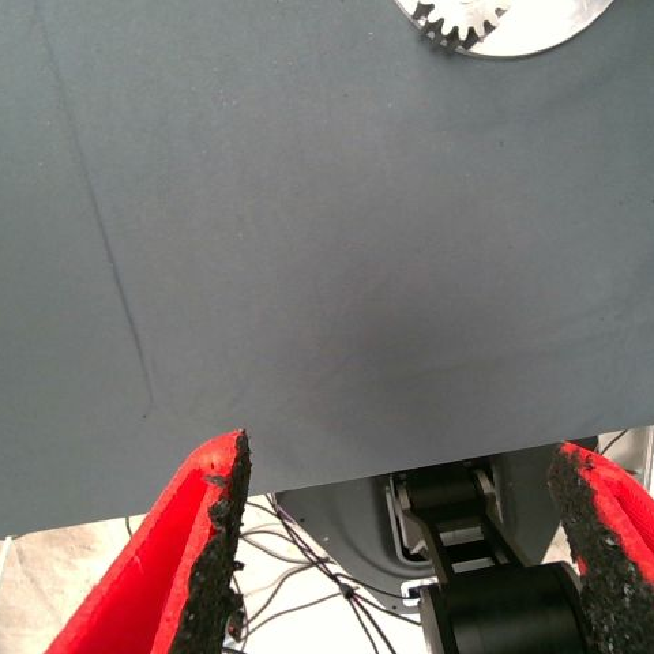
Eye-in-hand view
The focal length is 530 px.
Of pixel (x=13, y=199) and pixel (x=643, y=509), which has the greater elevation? pixel (x=643, y=509)
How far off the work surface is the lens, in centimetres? about 30 centimetres
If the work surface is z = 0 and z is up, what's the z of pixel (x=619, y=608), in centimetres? about 24 centimetres
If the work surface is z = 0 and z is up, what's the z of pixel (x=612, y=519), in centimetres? about 24 centimetres
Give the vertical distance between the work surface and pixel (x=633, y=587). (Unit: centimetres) about 25 centimetres
